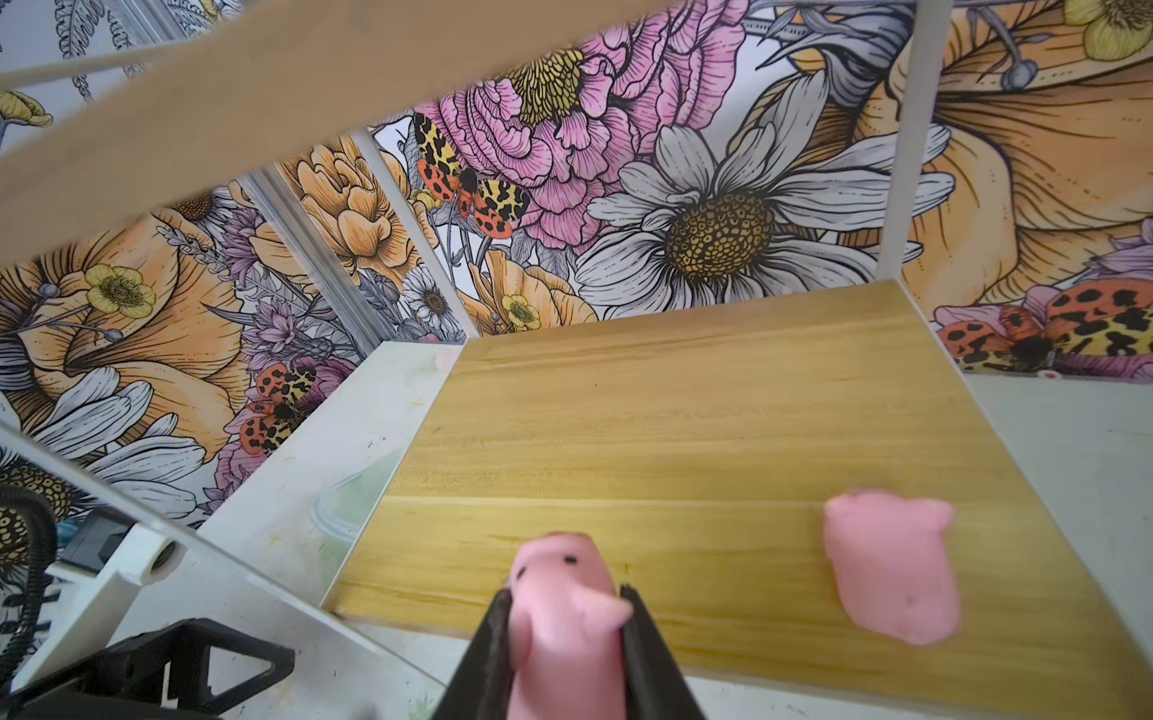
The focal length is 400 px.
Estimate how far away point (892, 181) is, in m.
0.204
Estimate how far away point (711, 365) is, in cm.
22.7
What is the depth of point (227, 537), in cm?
50.4
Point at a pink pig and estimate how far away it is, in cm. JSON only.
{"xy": [570, 616], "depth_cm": 8.0}
